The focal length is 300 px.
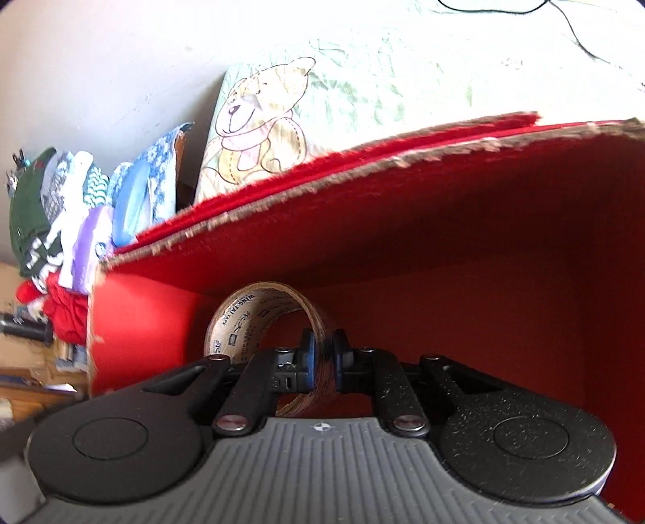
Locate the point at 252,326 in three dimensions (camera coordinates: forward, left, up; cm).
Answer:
(17.9, 4.3, -4.0)

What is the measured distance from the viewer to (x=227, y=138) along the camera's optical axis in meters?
0.34

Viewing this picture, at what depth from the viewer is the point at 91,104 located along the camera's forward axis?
1.353ft

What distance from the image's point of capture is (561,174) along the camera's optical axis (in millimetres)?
83

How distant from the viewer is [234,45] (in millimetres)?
380

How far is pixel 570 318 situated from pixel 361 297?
0.15 m

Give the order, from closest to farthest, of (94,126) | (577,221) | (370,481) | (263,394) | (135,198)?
(370,481) < (263,394) < (577,221) < (135,198) < (94,126)

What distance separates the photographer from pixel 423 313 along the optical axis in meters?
0.19

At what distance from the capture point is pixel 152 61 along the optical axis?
37.0cm

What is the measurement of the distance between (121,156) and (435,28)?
699 mm

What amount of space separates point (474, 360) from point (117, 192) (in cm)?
64.3

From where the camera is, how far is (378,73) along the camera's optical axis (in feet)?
0.88

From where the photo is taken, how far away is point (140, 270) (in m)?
0.16

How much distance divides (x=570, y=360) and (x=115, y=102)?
0.75 metres

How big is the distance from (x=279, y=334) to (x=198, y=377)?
0.11 m

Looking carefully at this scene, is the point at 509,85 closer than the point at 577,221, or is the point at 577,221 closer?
the point at 577,221

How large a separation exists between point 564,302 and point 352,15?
1.418 feet

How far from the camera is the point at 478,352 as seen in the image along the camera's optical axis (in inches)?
6.50

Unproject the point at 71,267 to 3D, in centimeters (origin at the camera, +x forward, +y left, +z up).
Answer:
(37.3, 42.0, -1.0)

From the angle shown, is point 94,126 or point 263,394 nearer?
point 263,394

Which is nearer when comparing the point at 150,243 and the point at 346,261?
the point at 150,243

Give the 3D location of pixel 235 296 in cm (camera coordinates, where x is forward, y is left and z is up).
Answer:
(15.8, 4.8, -1.9)

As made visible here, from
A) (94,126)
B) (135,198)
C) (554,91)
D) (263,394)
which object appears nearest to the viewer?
(263,394)
